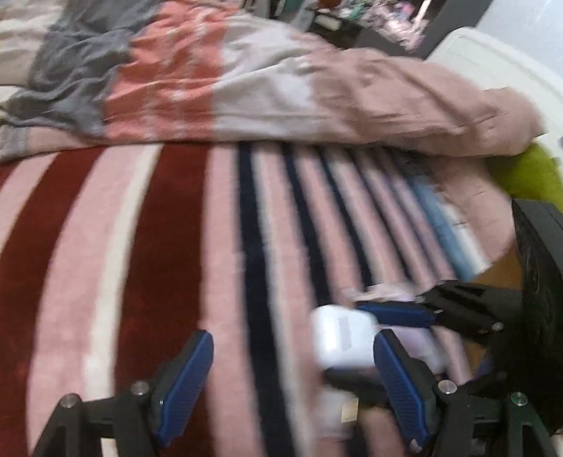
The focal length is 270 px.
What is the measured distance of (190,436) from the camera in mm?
138

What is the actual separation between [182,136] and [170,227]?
15.9 centimetres

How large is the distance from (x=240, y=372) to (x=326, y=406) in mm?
78

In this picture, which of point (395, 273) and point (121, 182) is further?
point (395, 273)

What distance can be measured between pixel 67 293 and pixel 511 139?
84.0 centimetres

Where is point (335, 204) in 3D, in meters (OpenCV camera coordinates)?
(0.076, -0.035, 0.374)

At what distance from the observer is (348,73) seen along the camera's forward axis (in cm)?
40.1

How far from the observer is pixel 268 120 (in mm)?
379

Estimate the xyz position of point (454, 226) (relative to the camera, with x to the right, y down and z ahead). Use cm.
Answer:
(35.3, -1.4, 47.7)

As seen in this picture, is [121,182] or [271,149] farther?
[271,149]

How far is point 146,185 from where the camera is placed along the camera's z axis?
0.277 metres

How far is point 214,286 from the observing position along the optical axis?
0.227 meters

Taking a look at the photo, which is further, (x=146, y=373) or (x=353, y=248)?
(x=353, y=248)

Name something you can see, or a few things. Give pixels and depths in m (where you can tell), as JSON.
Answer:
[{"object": "white headboard", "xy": [560, 109]}, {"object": "green plush", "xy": [529, 179]}, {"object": "earbud case", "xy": [341, 338], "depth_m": 0.165}]

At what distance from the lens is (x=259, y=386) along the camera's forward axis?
182mm

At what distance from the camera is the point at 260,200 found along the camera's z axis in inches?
12.79

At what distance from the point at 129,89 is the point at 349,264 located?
0.366 metres

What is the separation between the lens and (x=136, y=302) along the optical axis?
0.191 meters
